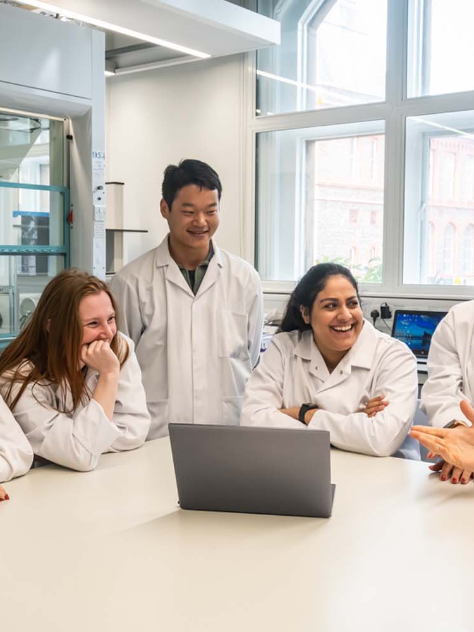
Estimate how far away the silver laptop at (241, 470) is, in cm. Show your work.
Opposite edges: (173, 467), (331, 474)
True size ≈ 34.9 cm
Size in the image = √((331 - 173)² + (474 - 467)²) = 158 px
Focal length ≈ 800 px
Distance from the camera = focal length × true size / size in the image = 800 × 34.9 / 158 = 176.7 cm
